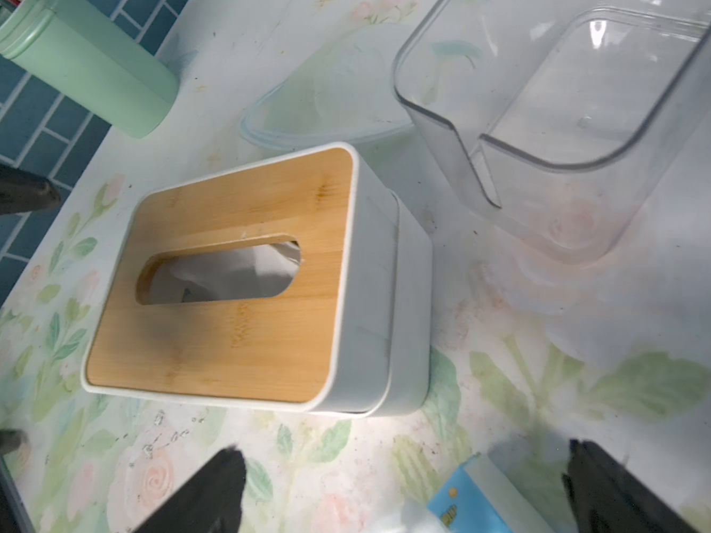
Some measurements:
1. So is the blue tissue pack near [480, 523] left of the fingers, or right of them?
I'm going with right.
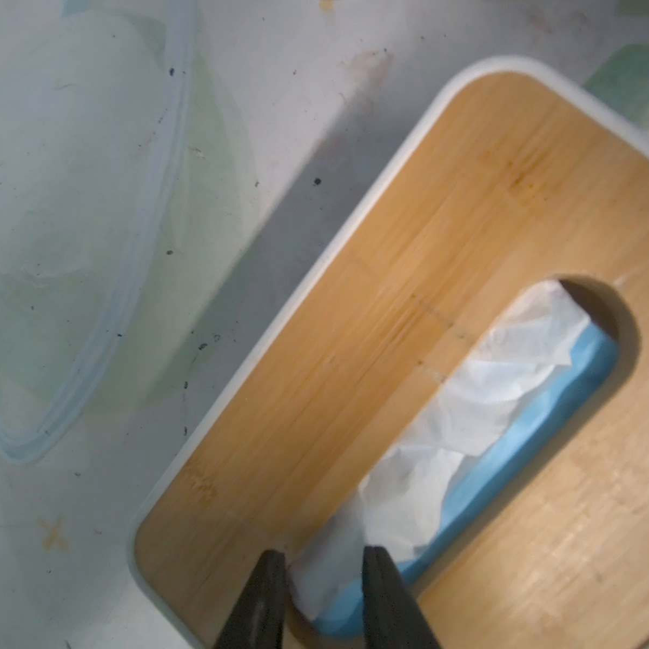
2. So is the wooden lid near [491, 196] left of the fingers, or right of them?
I'm going with right.
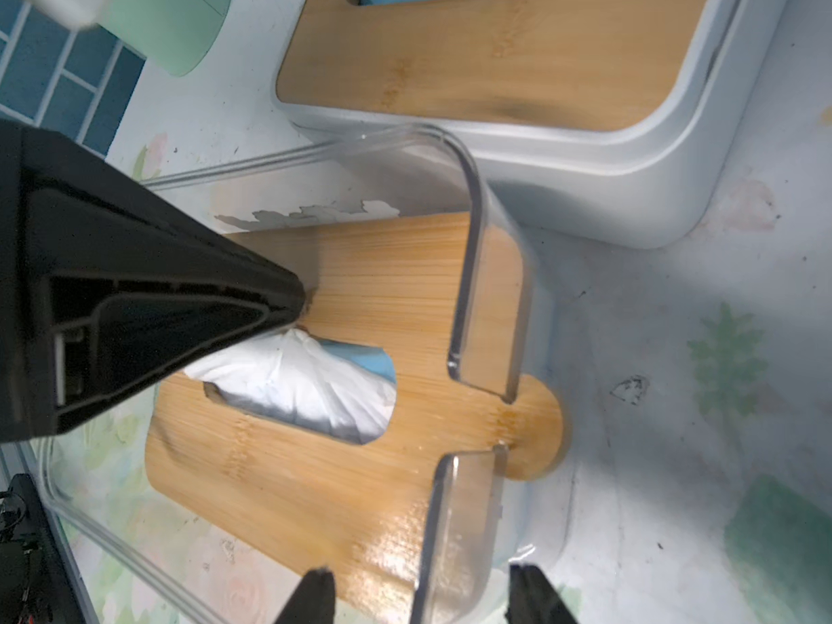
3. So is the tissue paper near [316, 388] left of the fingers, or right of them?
I'm going with left.
